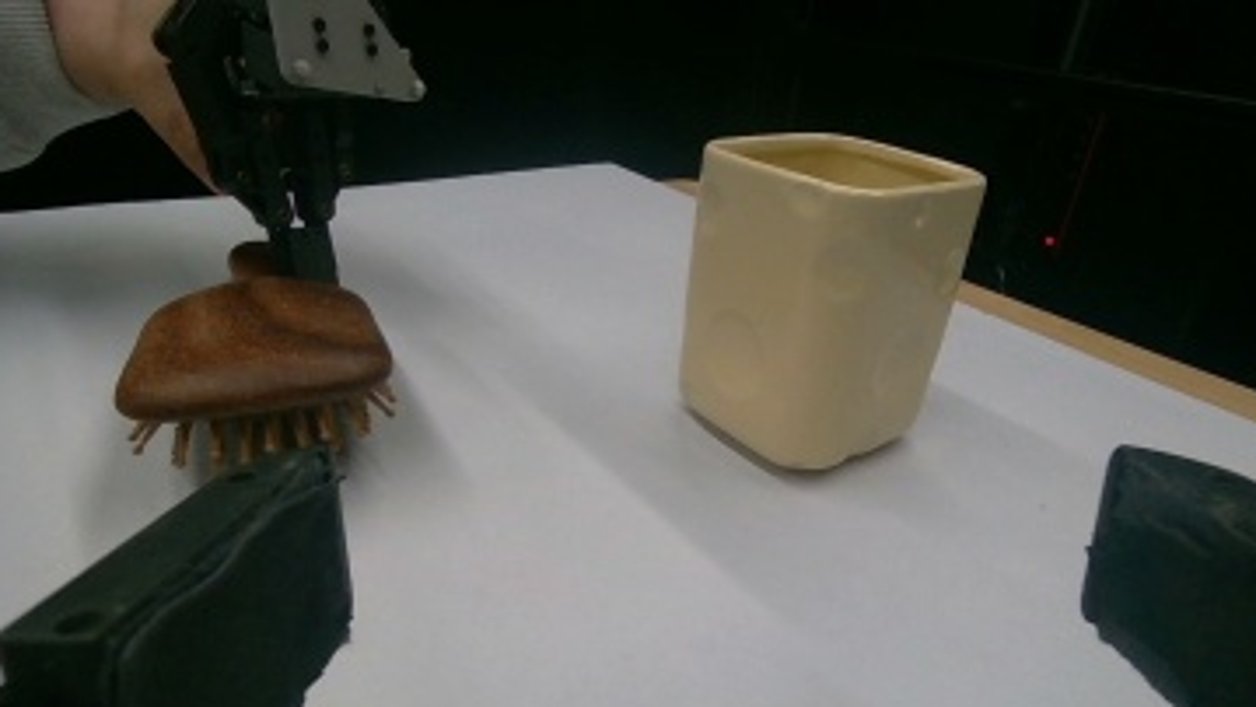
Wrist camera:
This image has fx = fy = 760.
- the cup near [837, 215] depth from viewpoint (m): 0.235
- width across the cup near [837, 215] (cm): 9.6
